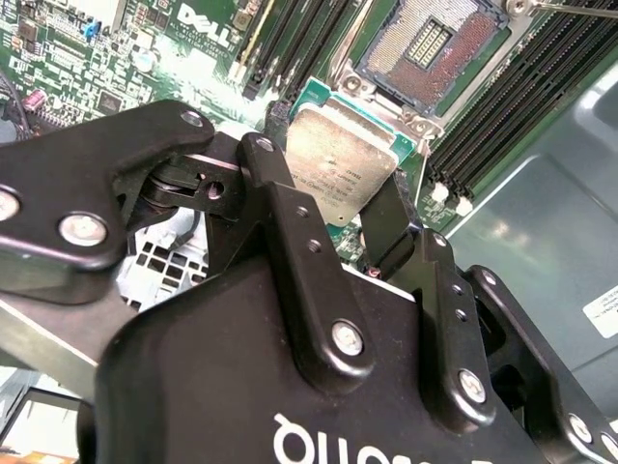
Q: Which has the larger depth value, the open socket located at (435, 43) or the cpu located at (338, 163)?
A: the open socket
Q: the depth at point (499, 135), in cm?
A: 22.7 cm
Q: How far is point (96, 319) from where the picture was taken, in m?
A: 0.064 m
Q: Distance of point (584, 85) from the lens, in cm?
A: 21.0 cm
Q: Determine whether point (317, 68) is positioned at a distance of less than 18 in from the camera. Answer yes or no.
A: yes
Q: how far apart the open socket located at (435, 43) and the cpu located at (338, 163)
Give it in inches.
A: 3.9 in
